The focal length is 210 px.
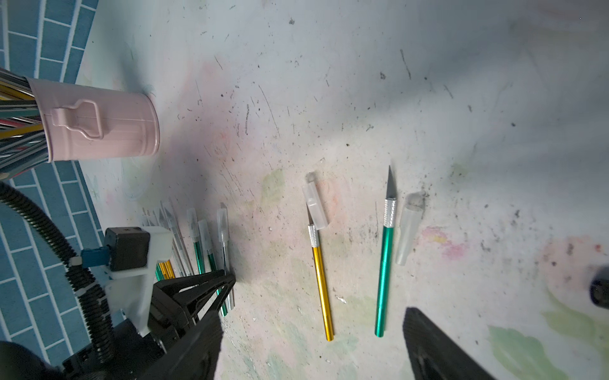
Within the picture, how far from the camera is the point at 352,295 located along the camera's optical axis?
0.653ft

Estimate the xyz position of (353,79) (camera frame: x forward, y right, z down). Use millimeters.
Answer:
(160, 35, -82)

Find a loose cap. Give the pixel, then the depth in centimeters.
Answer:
[408, 230], 15.0 centimeters

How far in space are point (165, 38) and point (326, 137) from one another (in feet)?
0.87

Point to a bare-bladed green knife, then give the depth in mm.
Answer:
[384,263], 170 mm

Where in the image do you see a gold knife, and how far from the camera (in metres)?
(321, 279), 0.209 metres

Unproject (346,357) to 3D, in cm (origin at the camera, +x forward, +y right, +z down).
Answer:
(21.8, 4.0, 15.3)

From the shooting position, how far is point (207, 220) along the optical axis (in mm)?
310

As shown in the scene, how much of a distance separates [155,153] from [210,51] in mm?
198

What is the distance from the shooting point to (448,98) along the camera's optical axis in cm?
13.2

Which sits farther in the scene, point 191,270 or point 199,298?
point 191,270

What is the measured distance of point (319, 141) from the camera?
0.19m

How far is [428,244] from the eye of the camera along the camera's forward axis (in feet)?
0.51

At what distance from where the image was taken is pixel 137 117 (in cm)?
30.7

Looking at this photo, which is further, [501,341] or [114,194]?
[114,194]

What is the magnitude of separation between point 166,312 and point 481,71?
294mm

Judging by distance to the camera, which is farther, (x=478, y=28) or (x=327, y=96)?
(x=327, y=96)

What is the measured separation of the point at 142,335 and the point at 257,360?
0.594ft

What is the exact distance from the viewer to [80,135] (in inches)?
10.31

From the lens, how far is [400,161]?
154 mm
